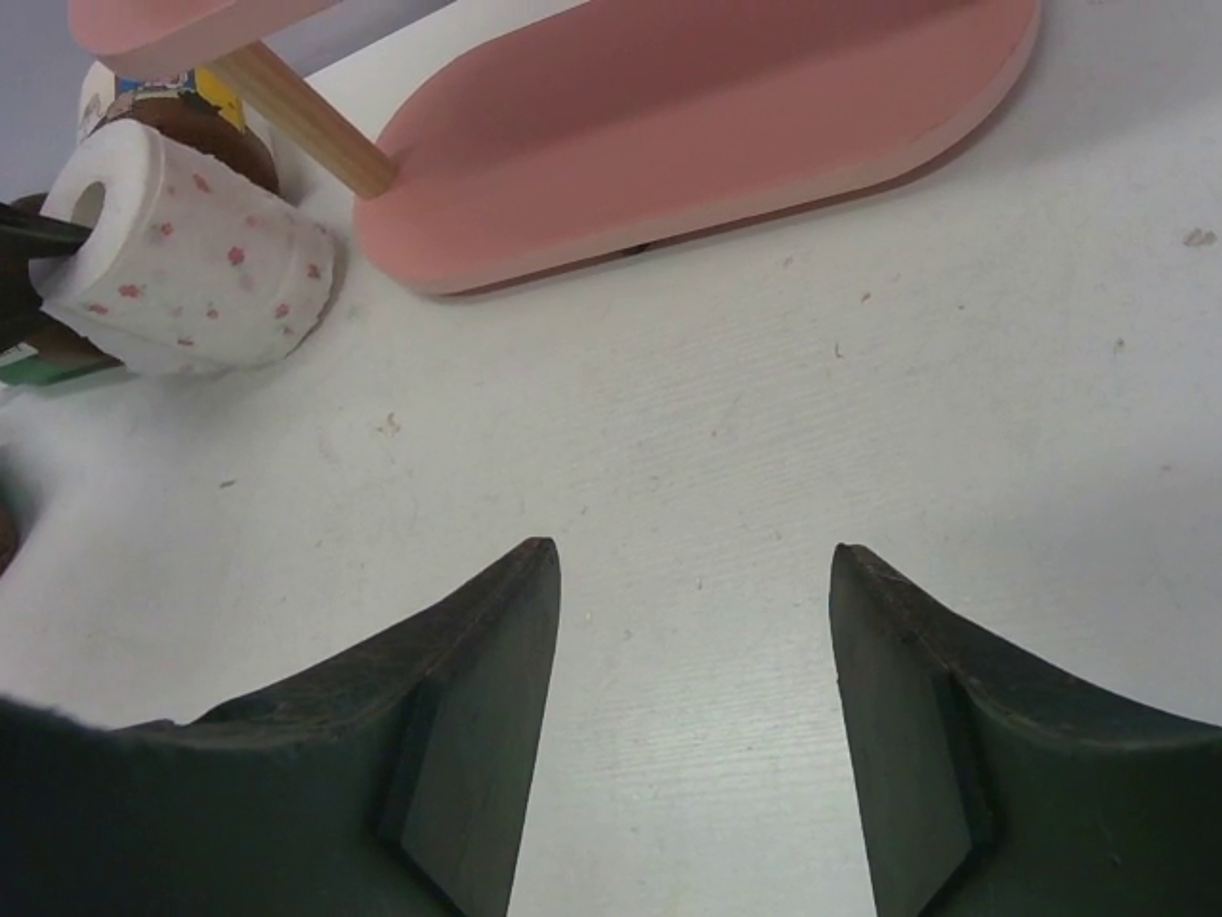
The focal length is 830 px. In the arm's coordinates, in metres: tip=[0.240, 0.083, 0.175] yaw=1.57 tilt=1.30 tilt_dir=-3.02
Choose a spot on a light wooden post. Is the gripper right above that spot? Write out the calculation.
Light wooden post: at (251, 67)
Where the gripper would land: (894, 687)
Gap right in the picture ≈ -0.273 m
Gap up in the picture ≈ 0.305 m
Picture right, in the arm's axes = (cos(yaw), sin(yaw)) = (cos(1.57), sin(1.57)) = (0.001, 1.000)
Picture up, in the arm's axes = (-sin(yaw), cos(yaw)) = (-1.000, 0.001)
Move = gap right × picture right + gap up × picture up = -0.273 × (0.001, 1.000) + 0.305 × (-1.000, 0.001) = (-0.305, -0.273) m
New position = tip + move = (0.240, 0.083) + (-0.305, -0.273) = (-0.065, -0.190) m
Length of the move = √((-0.305)² + (-0.273)²) = 0.409 m
Lined up (within 0.02 m)? 0.409 ≥ 0.02, so no
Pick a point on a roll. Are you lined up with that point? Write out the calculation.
Roll: at (193, 285)
Where the gripper would land: (894, 687)
Gap right in the picture ≈ -0.356 m
Gap up in the picture ≈ 0.229 m
Picture right, in the arm's axes = (cos(yaw), sin(yaw)) = (cos(1.57), sin(1.57)) = (0.001, 1.000)
Picture up, in the arm's axes = (-sin(yaw), cos(yaw)) = (-1.000, 0.001)
Move = gap right × picture right + gap up × picture up = -0.356 × (0.001, 1.000) + 0.229 × (-1.000, 0.001) = (-0.229, -0.356) m
New position = tip + move = (0.240, 0.083) + (-0.229, -0.356) = (0.011, -0.273) m
Length of the move = √((-0.229)² + (-0.356)²) = 0.423 m
Lined up (within 0.02 m)? 0.423 ≥ 0.02, so no
